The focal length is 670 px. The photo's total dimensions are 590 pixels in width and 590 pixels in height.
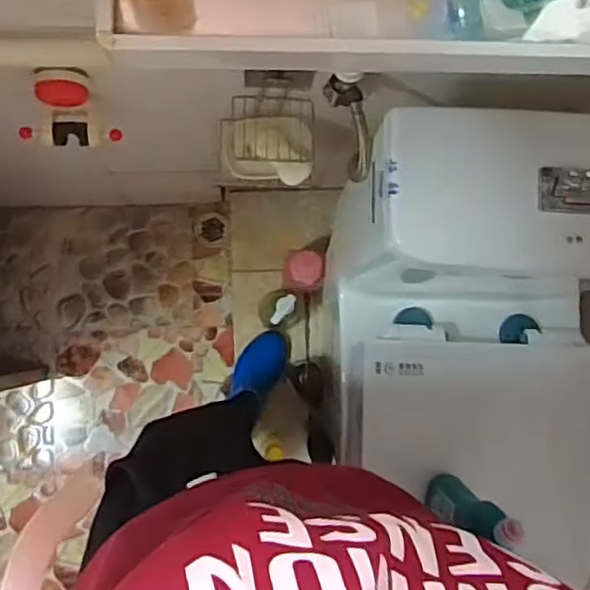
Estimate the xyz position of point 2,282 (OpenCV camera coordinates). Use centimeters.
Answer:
(-64.7, -2.9, 149.3)

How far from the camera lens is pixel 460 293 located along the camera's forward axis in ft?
3.408

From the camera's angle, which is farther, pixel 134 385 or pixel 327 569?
pixel 134 385

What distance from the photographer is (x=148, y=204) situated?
59.94 inches

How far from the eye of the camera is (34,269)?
1.512m

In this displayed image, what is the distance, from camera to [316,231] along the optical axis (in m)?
1.432

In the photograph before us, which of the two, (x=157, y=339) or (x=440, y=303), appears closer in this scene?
(x=440, y=303)

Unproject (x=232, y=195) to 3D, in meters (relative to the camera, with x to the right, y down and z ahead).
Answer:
(-0.135, -0.216, 1.448)

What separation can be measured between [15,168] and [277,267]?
1.950 ft

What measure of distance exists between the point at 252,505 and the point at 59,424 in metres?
1.305

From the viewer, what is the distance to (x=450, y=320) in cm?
105.3

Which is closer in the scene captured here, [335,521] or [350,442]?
[335,521]

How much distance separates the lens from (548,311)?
1026 mm

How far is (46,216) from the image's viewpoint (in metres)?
1.494

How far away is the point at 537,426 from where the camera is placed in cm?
103.5

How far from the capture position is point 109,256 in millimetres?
1520

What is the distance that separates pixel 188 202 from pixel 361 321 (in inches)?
26.59

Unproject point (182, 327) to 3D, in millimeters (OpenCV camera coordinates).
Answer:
(-257, 73, 1543)

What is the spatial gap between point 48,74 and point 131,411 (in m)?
0.926

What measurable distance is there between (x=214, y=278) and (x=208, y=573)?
52.06 inches

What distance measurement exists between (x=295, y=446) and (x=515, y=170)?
85.6 centimetres

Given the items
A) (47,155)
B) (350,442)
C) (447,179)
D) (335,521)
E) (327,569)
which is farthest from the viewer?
(47,155)

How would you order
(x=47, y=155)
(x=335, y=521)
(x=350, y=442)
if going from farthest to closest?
(x=47, y=155), (x=350, y=442), (x=335, y=521)
